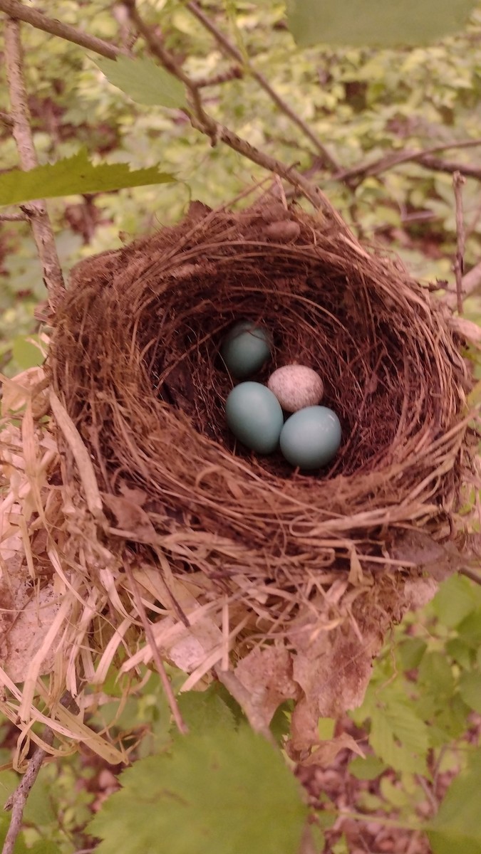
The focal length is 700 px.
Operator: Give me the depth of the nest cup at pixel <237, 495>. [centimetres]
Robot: 20.3 cm
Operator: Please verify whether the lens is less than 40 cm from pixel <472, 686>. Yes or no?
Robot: yes
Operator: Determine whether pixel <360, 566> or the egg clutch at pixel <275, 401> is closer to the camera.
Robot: pixel <360, 566>
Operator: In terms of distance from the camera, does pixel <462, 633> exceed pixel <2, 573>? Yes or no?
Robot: yes
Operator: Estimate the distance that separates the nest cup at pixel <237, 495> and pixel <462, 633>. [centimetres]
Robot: 10.7 cm
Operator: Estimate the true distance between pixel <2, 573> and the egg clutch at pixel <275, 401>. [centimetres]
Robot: 12.2 cm
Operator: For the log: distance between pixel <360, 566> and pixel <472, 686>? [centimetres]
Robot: 10.5 cm
